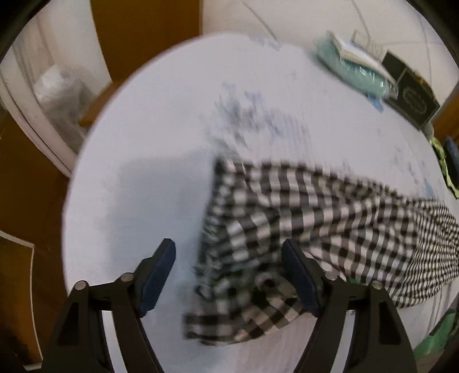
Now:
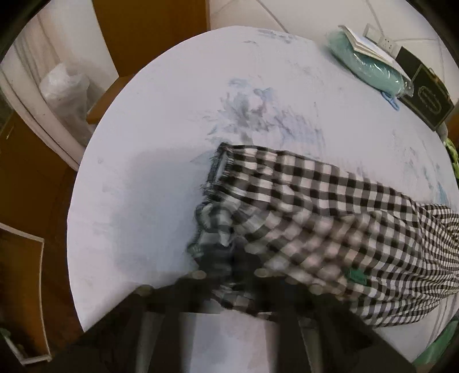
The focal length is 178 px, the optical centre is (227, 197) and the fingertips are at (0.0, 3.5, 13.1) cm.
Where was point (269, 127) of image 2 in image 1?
[259, 127]
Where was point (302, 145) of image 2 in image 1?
[290, 144]
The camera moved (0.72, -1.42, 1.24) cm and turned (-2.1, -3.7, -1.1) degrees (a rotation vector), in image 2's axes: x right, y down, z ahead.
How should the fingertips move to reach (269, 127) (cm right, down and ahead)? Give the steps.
Match in image 1: (259, 127)
Lens distortion: small
Corrected for the turn = (259, 127) rotated by (2.1, 3.7, 1.1) degrees = (273, 119)
Disparity in y = 119 - 127 = -8 px, too small to triangulate
Depth: about 20.3 cm
Right of the camera: about 5.2 cm
Down from the camera: about -8.6 cm
From the fingertips = (right, down, depth) - fingertips = (5.2, -8.6, 20.3) - (0.0, 3.5, 13.1) = (5.2, -12.1, 7.2) cm
Between the fingers? no
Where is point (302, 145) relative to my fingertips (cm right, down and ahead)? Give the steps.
Match in image 1: (290, 144)
Lens distortion: small
Corrected for the turn = (290, 144) rotated by (2.1, 3.7, 1.1) degrees = (305, 137)
Disparity in y = 137 - 145 = -8 px, too small to triangulate
Depth: about 19.5 cm
Right of the camera: about 9.1 cm
Down from the camera: about -6.3 cm
From the fingertips = (right, down, depth) - fingertips = (9.1, -6.3, 19.5) - (0.0, 3.5, 13.1) = (9.1, -9.8, 6.4) cm
Between the fingers? no
